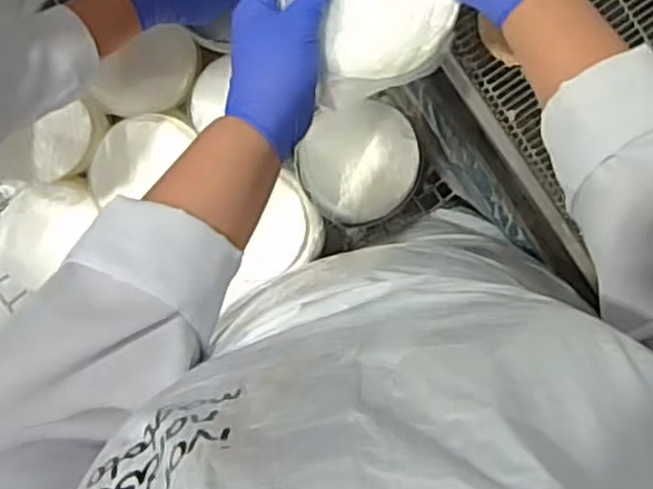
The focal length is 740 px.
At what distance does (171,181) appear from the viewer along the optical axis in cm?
44.7

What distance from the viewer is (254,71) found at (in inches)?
18.34

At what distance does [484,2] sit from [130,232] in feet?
0.83

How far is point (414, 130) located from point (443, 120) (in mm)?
46

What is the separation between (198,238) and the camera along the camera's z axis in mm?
429

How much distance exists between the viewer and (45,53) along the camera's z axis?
642 millimetres

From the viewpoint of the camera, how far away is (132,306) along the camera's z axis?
40.9cm

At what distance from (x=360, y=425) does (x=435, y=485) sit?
3.2 cm

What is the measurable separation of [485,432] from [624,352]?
9.2 cm

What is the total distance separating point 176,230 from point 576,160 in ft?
0.77

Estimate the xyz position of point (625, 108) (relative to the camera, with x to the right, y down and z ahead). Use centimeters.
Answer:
(16.9, -7.7, 40.0)

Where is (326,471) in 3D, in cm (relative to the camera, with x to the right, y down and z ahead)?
(0.1, 5.6, 19.4)

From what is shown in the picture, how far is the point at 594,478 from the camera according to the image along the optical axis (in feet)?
0.70

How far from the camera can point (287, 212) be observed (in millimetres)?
835

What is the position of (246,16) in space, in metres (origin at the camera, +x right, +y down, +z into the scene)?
(-0.052, -0.152, 0.473)

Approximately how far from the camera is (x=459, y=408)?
0.22 m

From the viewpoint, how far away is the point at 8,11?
76.1 centimetres
